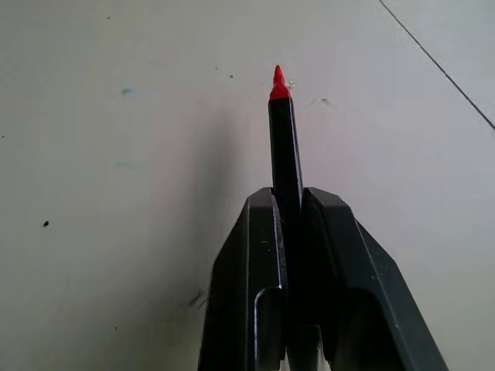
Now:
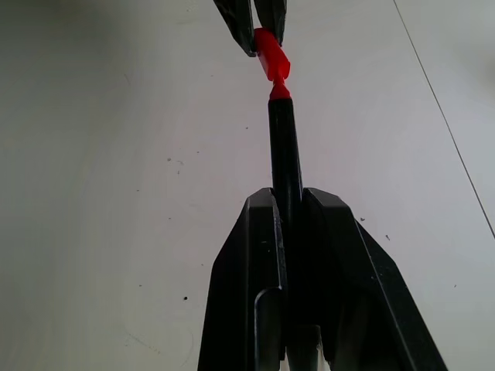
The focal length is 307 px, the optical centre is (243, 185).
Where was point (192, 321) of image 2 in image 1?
[67, 247]
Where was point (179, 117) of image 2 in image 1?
[17, 19]
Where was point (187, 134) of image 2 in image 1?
[33, 37]
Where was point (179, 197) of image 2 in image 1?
[30, 106]
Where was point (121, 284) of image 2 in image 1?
out of view
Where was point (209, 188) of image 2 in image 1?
[73, 90]
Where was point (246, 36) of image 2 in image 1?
out of view
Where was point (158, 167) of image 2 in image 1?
out of view
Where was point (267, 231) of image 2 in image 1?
on the gripper
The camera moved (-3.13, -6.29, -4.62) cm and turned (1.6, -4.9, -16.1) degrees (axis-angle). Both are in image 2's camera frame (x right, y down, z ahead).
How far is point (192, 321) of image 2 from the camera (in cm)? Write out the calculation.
In image 1: (67, 247)
Lens distortion: small
Without the rotation = (67, 247) rotated by (-1.6, 4.9, 16.1) degrees = (89, 207)
Shift in y = 207 - 321 = -114 px
Pixels from centre = 207 - 185 = 22 px
Depth = (focal length * move down - pixels from centre * move ahead) / shift = (307 * (-6.29) - 22 * (-4.62)) / (-114) = (-1931.03 - (-101.64)) / (-114) = -1829.39 / (-114) = 16.0 cm
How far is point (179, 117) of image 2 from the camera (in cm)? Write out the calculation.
In image 1: (17, 19)
Lens distortion: small
Without the rotation = (17, 19) rotated by (-1.6, 4.9, 16.1) degrees = (107, -11)
Shift in y = -11 - 117 = -128 px
Pixels from centre = -11 - 185 = -196 px
Depth = (focal length * move down - pixels from centre * move ahead) / shift = (307 * (-6.29) - (-196) * (-4.62)) / (-128) = (-1931.03 - 905.52) / (-128) = -2836.55 / (-128) = 22.2 cm
